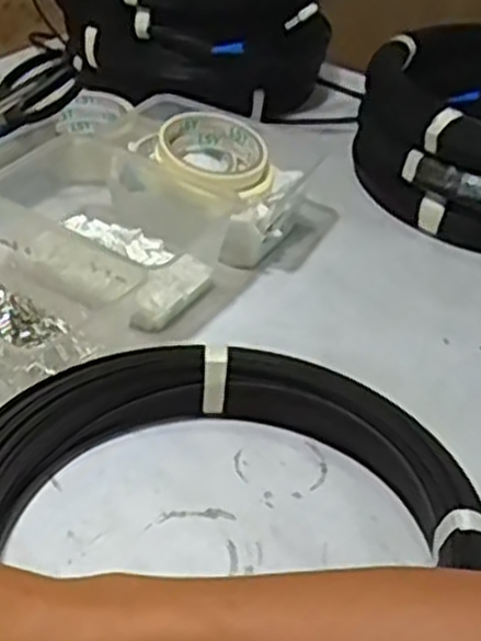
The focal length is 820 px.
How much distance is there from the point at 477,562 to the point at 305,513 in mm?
110

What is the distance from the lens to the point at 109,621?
303 mm

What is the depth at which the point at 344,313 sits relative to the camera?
2.163ft

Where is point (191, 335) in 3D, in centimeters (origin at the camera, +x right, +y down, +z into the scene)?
(-3.8, 1.4, 64.1)

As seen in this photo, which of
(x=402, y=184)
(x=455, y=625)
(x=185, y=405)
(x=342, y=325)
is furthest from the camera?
(x=402, y=184)

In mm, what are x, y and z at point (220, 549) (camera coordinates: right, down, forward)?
(-11, 134, 468)

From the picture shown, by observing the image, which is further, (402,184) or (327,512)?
(402,184)

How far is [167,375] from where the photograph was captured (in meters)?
0.53

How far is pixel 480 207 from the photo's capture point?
0.72 metres

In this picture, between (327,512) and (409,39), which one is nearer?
(327,512)

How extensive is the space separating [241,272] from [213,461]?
217 mm

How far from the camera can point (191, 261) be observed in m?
0.67

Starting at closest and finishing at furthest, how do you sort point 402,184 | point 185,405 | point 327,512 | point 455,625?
point 455,625, point 327,512, point 185,405, point 402,184

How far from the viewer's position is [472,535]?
0.42 metres

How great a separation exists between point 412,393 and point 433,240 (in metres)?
0.22

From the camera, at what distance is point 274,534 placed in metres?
0.48

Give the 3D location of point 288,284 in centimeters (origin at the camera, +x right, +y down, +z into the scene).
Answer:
(3.9, -2.6, 68.9)

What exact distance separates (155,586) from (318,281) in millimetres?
406

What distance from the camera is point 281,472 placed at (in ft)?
1.70

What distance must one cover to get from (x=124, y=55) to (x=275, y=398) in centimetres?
47.5

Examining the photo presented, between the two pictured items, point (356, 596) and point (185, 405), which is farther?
point (185, 405)

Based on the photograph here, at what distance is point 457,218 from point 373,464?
0.990 feet

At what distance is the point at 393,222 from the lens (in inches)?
30.67
